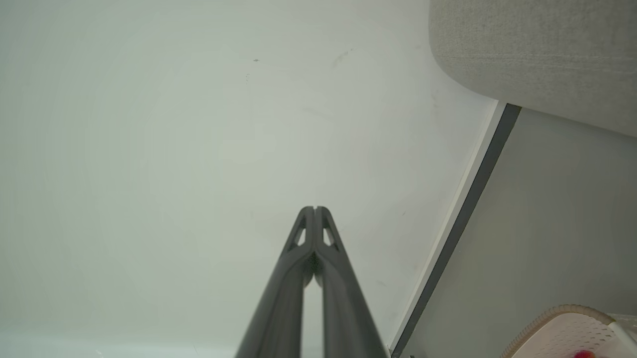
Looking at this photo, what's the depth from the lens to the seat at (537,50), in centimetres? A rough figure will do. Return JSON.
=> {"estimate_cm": 18}
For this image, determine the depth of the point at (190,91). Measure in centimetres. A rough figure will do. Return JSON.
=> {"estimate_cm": 50}
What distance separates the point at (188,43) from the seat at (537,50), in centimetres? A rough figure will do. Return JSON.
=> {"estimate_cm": 53}
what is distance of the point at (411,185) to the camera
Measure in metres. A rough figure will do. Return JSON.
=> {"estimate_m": 0.62}
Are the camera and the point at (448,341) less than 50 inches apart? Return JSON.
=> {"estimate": true}
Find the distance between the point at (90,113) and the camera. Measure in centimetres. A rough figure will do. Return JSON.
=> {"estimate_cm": 50}
